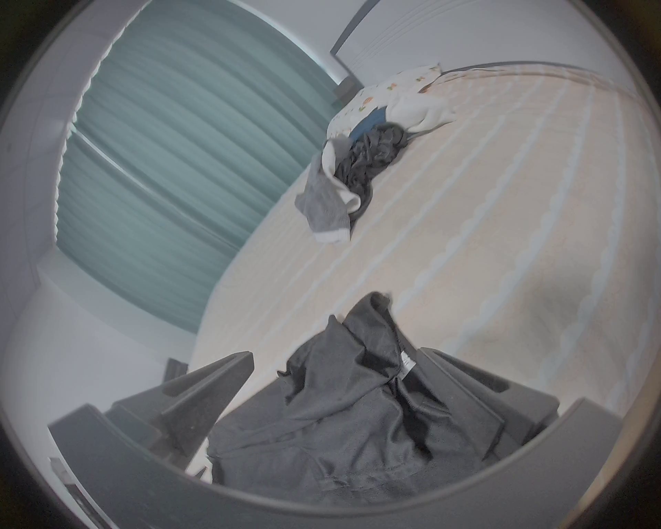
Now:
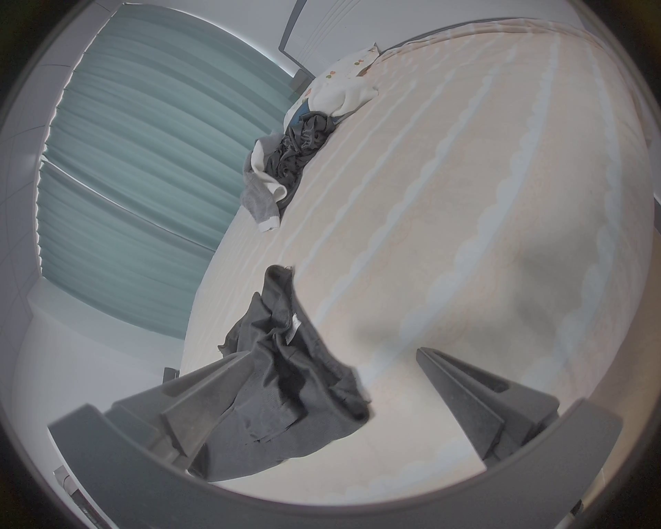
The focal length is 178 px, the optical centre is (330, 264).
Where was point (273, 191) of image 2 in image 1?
[346, 201]
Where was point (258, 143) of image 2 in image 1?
[330, 145]
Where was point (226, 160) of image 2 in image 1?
[262, 159]
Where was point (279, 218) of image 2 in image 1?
[349, 231]
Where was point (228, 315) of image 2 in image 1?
[271, 329]
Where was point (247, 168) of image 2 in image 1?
[317, 170]
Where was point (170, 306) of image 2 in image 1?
[183, 297]
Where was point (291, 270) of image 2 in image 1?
[389, 298]
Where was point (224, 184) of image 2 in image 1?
[257, 182]
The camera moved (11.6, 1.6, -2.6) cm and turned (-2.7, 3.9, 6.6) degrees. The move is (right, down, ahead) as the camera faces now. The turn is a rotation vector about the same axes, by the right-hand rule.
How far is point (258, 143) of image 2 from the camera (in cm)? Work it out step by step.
In image 1: (330, 145)
Lens distortion: too large to triangulate
Depth ~ 36.3 cm
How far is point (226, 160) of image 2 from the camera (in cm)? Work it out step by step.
In image 1: (262, 159)
Lens distortion: too large to triangulate
Depth ~ 123.5 cm
